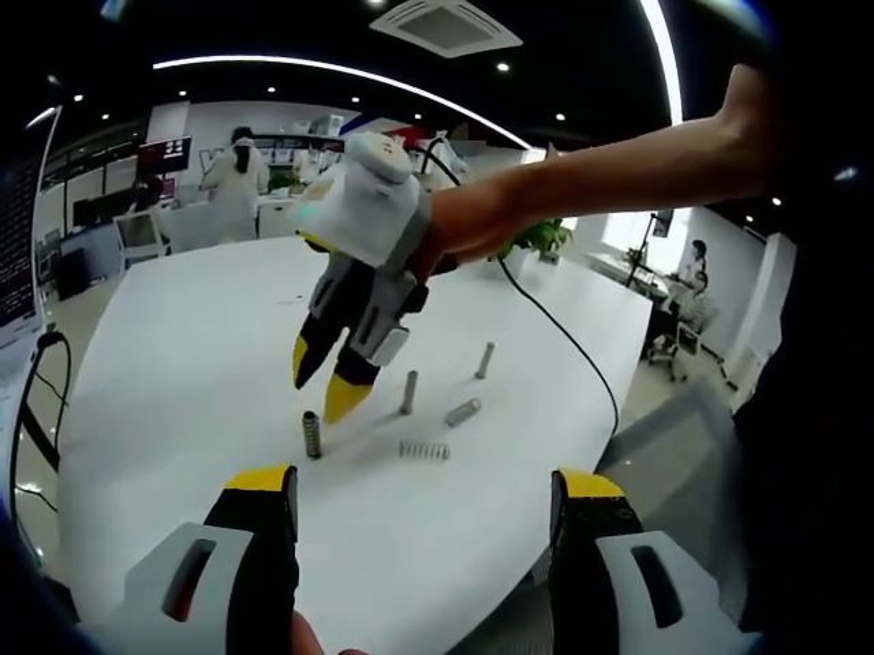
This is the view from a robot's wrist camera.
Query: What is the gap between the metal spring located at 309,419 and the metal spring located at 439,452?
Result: 8.1 cm.
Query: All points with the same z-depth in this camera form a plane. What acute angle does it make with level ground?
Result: 63 deg.
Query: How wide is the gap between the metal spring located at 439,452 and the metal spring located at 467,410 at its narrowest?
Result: 3.3 cm.
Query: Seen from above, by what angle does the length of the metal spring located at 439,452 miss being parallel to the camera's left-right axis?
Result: 7 deg.
